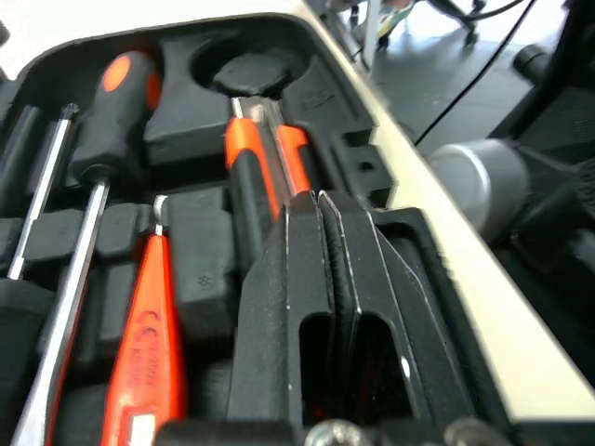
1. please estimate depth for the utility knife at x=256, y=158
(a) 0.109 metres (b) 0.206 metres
(a) 0.109 metres
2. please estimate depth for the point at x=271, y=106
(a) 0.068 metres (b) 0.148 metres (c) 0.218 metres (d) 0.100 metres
(b) 0.148 metres
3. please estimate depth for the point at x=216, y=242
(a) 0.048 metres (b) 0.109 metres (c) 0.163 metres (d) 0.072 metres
(b) 0.109 metres
